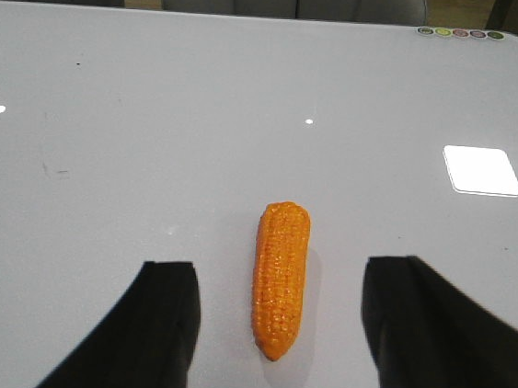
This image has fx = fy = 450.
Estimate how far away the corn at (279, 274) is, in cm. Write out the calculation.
Real size ~ 13.0 cm
Edges: (272, 359), (286, 202)
Size in pixels = sqrt((286 - 272)**2 + (359 - 202)**2) = 158 px
Depth = focal length * real size / size in pixels = 450 * 13.0 / 158 = 37.0 cm
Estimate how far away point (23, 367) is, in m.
0.331
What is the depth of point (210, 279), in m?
0.391
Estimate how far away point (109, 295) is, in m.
0.376
